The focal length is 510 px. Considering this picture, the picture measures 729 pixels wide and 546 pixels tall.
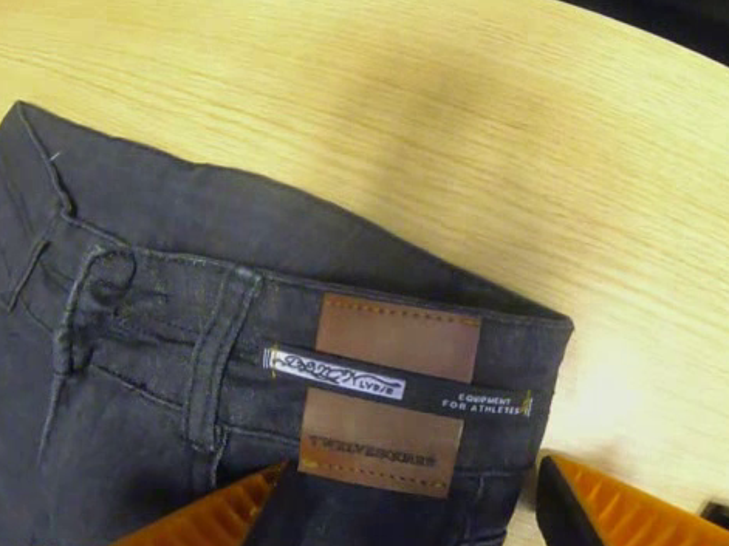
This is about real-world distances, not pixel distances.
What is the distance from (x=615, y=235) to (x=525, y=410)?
0.251 ft

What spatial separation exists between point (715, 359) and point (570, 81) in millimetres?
135

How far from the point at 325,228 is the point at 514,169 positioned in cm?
7.2

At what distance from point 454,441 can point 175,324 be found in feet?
0.342

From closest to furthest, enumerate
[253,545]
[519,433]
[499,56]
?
[253,545], [519,433], [499,56]

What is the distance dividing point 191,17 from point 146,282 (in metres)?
0.161

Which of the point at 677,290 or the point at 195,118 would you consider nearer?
the point at 677,290

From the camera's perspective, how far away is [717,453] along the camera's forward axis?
13.4 centimetres

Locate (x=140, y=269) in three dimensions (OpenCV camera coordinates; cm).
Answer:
(-8.5, -0.1, 17.4)

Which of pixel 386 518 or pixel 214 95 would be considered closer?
pixel 386 518

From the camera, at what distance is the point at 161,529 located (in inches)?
4.02

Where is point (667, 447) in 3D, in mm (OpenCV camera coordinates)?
(104, 70, 139)

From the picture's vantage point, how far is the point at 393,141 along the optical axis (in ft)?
0.600

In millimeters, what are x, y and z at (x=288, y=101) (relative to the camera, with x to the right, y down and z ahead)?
(-33, -81, 195)

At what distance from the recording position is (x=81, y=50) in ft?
0.743

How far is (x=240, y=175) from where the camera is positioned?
7.19 inches

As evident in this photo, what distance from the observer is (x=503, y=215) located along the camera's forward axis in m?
0.169

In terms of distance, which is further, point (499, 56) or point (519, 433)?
point (499, 56)

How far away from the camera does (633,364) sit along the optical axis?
0.485 ft

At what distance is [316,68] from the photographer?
19.8 centimetres

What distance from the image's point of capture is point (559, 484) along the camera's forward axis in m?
0.122

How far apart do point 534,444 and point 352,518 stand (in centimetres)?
6.4

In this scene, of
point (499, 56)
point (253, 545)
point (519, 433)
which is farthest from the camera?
point (499, 56)
